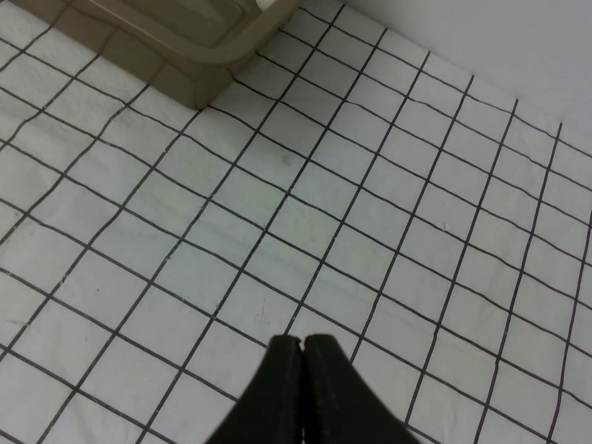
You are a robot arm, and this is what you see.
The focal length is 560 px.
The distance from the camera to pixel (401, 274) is 16.6 inches.
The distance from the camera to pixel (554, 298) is 17.5 inches.
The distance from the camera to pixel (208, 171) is 16.8 inches.
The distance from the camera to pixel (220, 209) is 16.2 inches.
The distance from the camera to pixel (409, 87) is 20.7 inches.
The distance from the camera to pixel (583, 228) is 19.2 inches.
